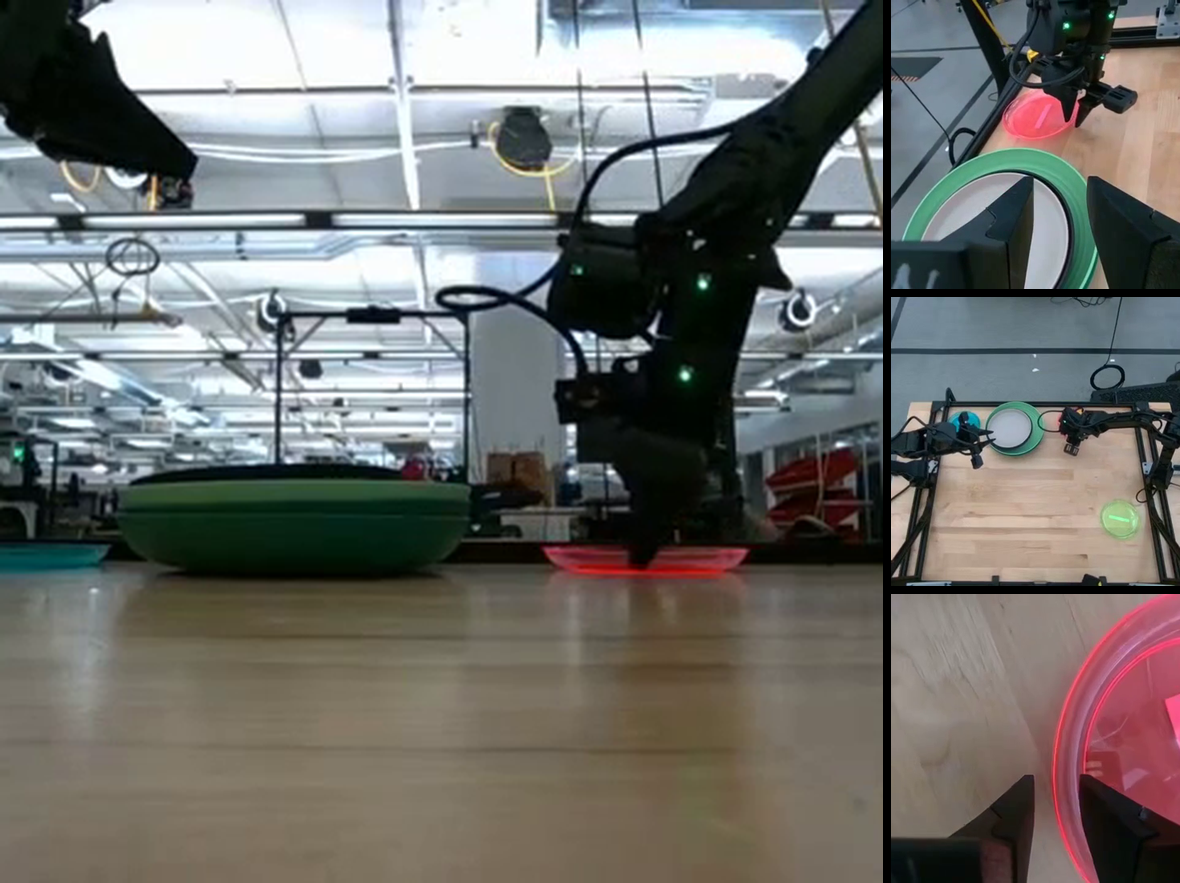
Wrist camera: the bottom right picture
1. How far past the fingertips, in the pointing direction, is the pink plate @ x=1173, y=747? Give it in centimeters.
I'd say 1.8 cm.
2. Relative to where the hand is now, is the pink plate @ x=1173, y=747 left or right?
Easy: right.
